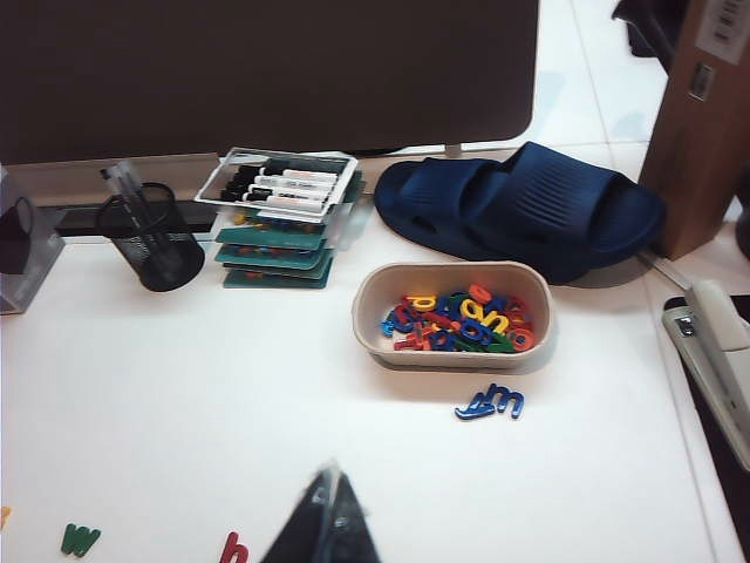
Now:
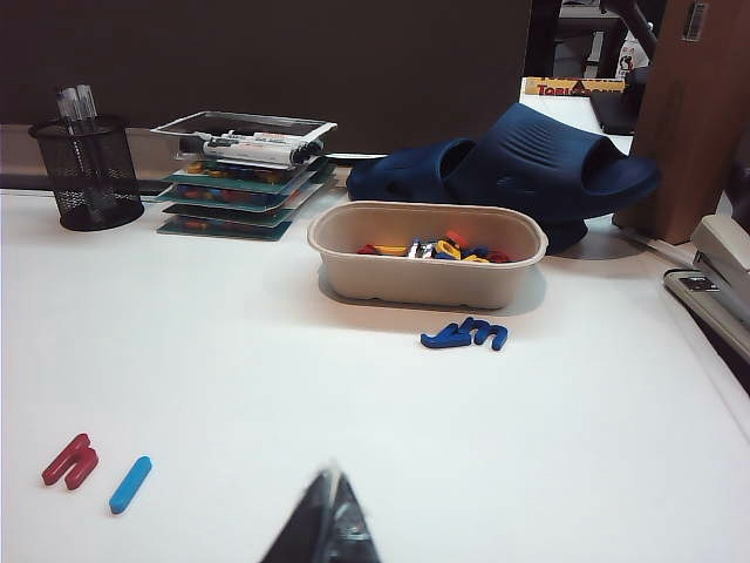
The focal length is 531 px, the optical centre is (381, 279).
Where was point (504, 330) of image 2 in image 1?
[521, 397]
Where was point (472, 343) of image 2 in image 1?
[496, 411]
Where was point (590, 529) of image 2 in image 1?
out of view
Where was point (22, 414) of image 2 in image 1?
[184, 512]
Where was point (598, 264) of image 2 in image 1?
[605, 293]
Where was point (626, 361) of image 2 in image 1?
[617, 423]
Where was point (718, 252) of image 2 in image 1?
[705, 325]
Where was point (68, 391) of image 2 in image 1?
[207, 486]
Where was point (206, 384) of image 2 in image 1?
[301, 472]
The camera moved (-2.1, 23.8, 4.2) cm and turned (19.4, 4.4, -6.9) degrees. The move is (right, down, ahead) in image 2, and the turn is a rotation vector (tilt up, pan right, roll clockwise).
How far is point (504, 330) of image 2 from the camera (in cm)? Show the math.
Match in image 1: (521, 397)
Lens distortion: small
Corrected for the turn = (521, 397) rotated by (-19.4, -4.4, 6.9) degrees = (467, 622)
Parallax in y = 622 - 330 = 292 px
Pixels from centre = 622 - 279 = 343 px
Depth = (focal length · move down - pixels from centre · move ahead) / parallax = (531 · 23.8 - 343 · 4.2) / 292 = (12637.8 - 1440.6) / 292 = 11197.2 / 292 = 38.3 cm
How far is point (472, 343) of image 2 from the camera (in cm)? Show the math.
Match in image 1: (496, 411)
Lens distortion: small
Corrected for the turn = (496, 411) rotated by (-19.4, -4.4, 6.9) degrees = (438, 638)
Parallax in y = 638 - 343 = 295 px
Pixels from centre = 638 - 279 = 359 px
Depth = (focal length · move down - pixels from centre · move ahead) / parallax = (531 · 23.8 - 359 · 4.2) / 295 = (12637.8 - 1507.8) / 295 = 11130 / 295 = 37.7 cm
